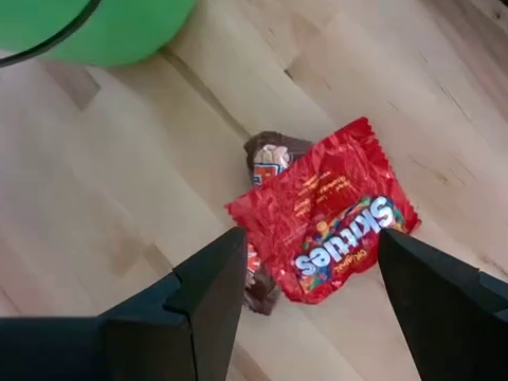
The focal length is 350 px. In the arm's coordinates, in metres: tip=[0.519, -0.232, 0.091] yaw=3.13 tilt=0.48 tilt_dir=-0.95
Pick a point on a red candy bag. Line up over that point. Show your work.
Red candy bag: pixel (314, 216)
Spot straight below the gripper: (351, 228)
Offset right in the picture ≈ -0.017 m
Offset up in the picture ≈ 0.006 m
Picture right, in the arm's axes = (cos(yaw), sin(yaw)) = (cos(3.13), sin(3.13)) = (-1.000, 0.012)
Picture up, in the arm's axes = (-sin(yaw), cos(yaw)) = (-0.012, -1.000)
Move = offset right * picture right + offset up * picture up = -0.017 * (-1.000, 0.012) + 0.006 * (-0.012, -1.000) = (0.017, -0.006) m
New position = tip + move = (0.519, -0.232) + (0.017, -0.006) = (0.536, -0.238) m
Distance to move = sqrt(0.017^2 + (-0.006)^2) = 0.018 m
Lined up before moving (within 0.02 m)? 0.018 < 0.02, so yes
